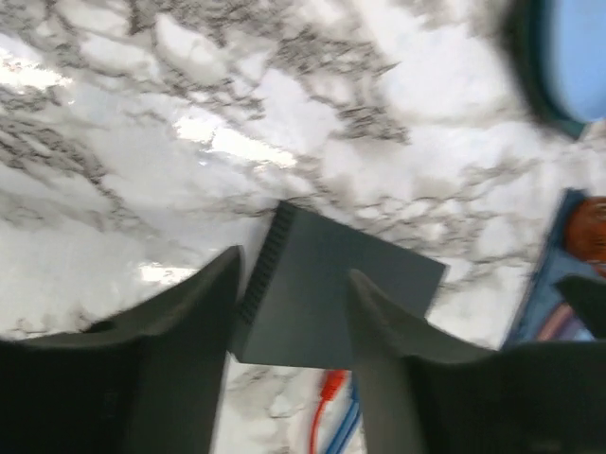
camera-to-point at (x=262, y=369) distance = 26.2cm
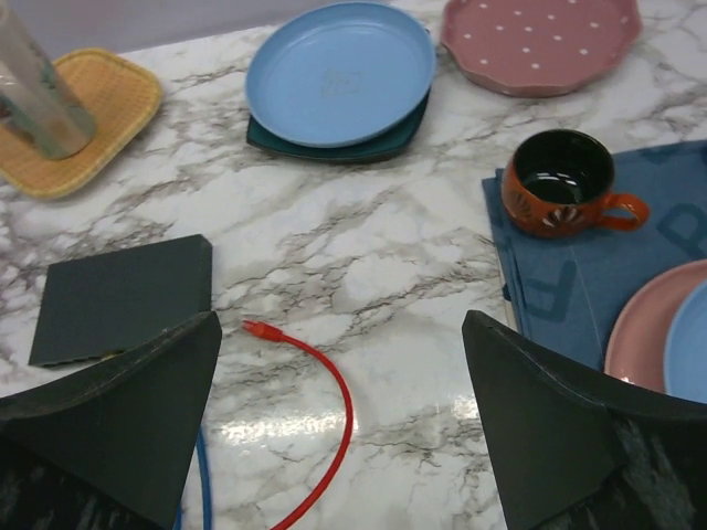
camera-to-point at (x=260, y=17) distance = 55.2cm
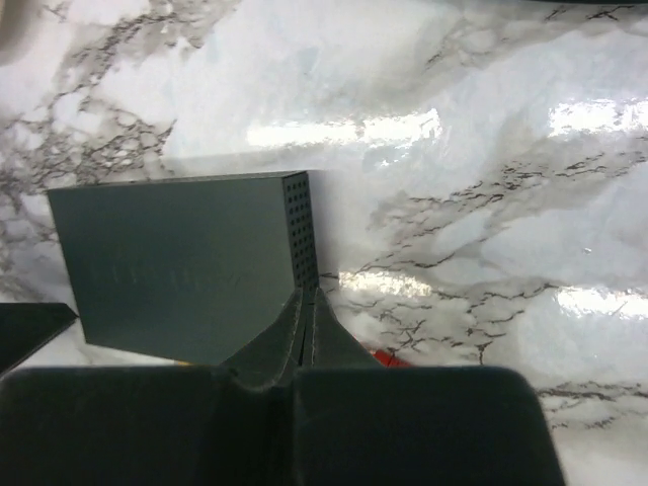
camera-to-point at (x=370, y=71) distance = 16.3cm
